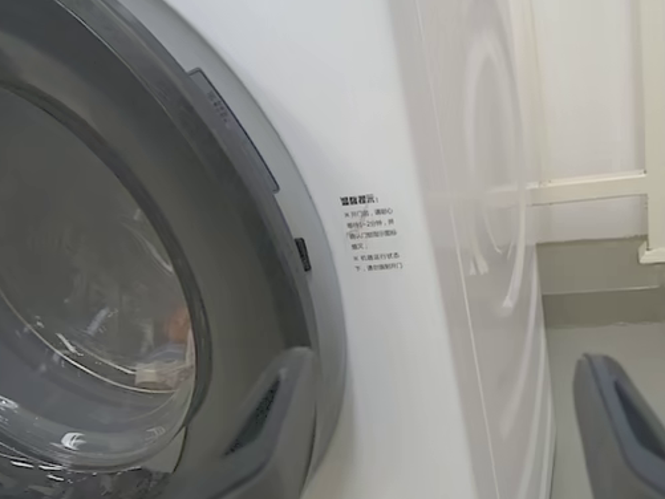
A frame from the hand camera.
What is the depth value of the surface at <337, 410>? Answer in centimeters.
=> approximately 40.6 centimeters
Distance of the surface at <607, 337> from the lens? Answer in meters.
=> approximately 0.978 meters
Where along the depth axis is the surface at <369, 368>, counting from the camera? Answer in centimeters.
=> approximately 39.4 centimeters
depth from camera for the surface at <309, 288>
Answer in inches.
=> approximately 14.0 inches
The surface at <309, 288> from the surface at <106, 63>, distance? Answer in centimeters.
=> approximately 14.8 centimeters
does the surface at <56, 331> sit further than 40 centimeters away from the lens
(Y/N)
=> Y
